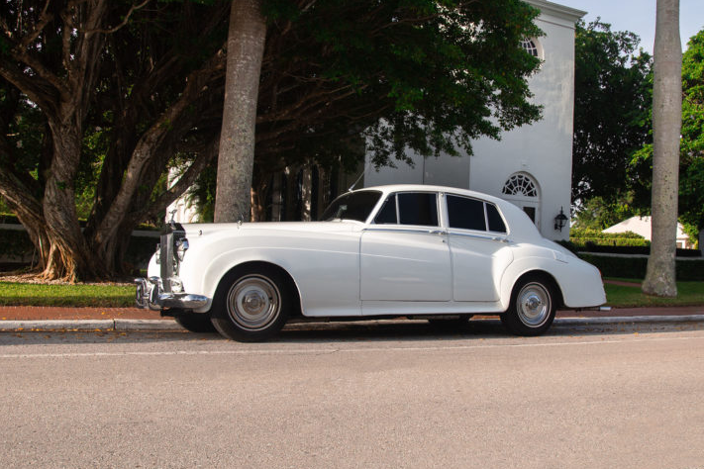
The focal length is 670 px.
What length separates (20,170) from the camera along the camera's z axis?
1531cm

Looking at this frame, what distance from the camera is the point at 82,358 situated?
6.38 meters

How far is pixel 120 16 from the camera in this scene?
49.7 feet

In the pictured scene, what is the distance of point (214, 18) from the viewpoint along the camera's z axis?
46.5 feet

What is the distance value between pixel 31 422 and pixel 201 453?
1.27 metres

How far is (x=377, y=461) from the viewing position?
3720 millimetres

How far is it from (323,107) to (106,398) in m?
12.5

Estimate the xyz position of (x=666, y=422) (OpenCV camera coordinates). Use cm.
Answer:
(222, 133, 470)

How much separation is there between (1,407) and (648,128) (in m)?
30.0

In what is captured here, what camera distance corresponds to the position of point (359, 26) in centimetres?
1288

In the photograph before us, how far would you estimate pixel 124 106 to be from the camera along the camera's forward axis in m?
16.3

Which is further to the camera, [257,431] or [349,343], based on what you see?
[349,343]

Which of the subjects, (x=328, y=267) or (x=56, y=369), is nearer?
(x=56, y=369)

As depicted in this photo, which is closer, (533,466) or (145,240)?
(533,466)

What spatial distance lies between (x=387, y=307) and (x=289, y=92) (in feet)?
36.0

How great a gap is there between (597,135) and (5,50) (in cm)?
2792

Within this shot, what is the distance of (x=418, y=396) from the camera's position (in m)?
5.25

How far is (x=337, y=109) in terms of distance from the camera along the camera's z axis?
17.0m

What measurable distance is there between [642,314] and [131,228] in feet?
37.1

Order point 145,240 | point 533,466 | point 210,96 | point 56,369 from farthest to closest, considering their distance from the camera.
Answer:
point 145,240 > point 210,96 > point 56,369 > point 533,466

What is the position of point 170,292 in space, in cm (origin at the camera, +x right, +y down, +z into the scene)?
(-202, 65, 744)

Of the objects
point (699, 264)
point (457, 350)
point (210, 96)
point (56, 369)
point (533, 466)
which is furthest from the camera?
point (699, 264)

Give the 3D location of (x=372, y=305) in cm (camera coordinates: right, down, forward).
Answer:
(25, 84, 791)
